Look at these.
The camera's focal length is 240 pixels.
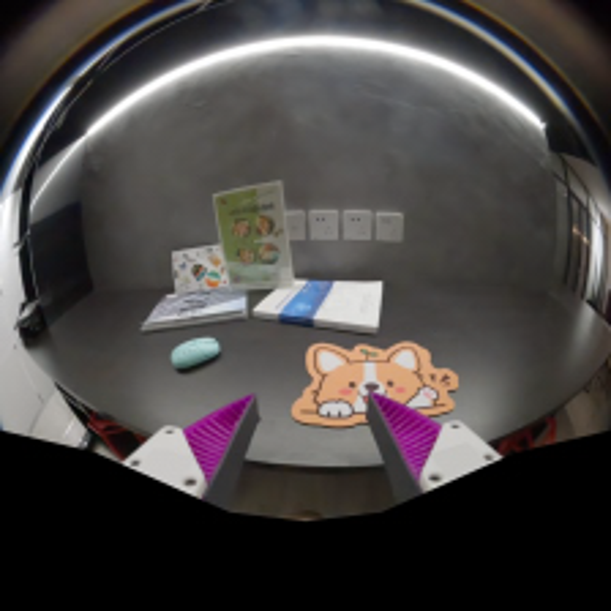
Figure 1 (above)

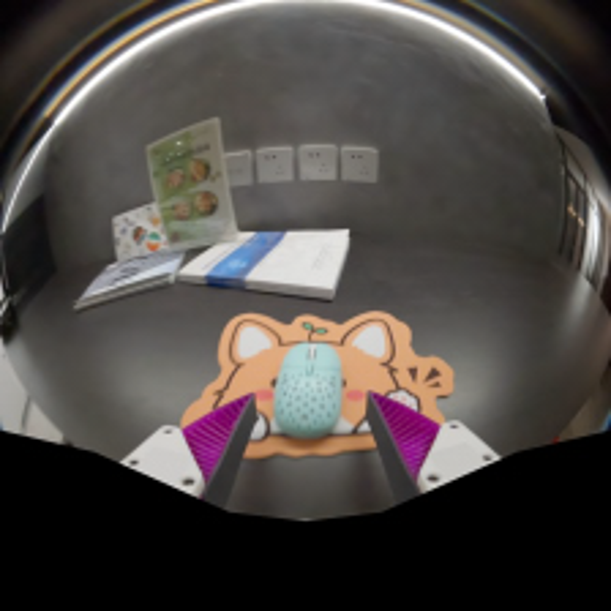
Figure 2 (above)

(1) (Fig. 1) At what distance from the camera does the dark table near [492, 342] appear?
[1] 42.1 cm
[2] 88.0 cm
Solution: [1]
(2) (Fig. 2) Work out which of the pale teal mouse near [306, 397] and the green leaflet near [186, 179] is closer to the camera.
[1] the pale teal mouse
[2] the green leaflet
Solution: [1]
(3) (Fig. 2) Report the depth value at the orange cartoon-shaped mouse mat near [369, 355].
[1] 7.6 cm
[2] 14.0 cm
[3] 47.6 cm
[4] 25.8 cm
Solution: [4]
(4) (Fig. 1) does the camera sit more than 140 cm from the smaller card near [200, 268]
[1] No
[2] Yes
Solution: [1]
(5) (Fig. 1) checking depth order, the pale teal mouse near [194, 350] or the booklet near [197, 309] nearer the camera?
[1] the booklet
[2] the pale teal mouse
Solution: [2]
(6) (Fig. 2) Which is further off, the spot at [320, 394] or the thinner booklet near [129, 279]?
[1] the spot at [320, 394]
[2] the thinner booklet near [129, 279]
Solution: [2]
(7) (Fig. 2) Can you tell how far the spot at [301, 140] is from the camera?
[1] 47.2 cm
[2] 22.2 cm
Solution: [1]
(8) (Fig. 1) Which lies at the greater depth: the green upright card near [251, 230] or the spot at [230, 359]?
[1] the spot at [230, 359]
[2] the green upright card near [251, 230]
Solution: [2]
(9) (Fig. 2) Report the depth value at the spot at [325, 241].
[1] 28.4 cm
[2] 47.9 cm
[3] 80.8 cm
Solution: [2]
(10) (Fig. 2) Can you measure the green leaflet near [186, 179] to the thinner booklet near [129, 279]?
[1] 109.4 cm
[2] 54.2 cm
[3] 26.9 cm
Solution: [3]
